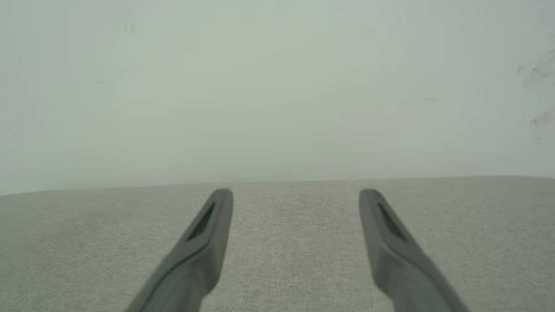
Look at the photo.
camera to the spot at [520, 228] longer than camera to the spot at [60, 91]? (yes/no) no
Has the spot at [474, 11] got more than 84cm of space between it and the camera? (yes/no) no
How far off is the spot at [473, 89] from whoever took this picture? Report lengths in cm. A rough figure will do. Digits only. 55
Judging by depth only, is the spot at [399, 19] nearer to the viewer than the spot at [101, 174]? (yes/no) yes
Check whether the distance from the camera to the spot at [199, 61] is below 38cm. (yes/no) no
